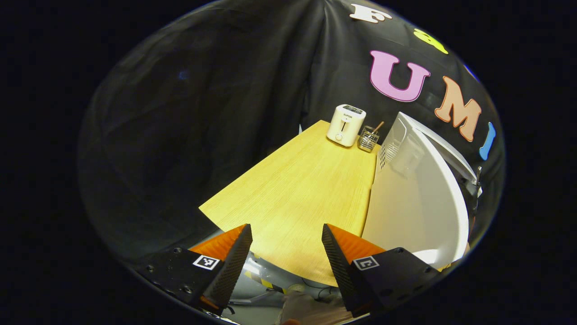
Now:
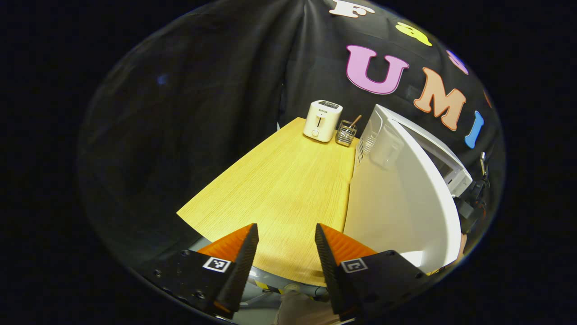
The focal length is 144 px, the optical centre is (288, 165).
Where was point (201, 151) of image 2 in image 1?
[225, 148]
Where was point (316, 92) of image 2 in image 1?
[340, 96]
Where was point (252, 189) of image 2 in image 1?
[277, 188]
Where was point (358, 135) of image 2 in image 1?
[380, 142]
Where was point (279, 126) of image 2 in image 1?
[302, 128]
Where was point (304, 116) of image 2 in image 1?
[329, 120]
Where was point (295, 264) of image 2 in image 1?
[314, 264]
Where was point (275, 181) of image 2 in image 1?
[300, 182]
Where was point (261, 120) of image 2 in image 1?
[284, 121]
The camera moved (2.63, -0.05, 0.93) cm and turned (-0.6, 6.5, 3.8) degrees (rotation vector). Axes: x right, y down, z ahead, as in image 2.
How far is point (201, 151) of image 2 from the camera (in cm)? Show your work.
Match in image 1: (225, 148)
Lens distortion: too large to triangulate
Depth ~ 46.4 cm
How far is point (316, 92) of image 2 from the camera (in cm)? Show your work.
Match in image 1: (340, 96)
Lens distortion: too large to triangulate
Depth ~ 72.0 cm
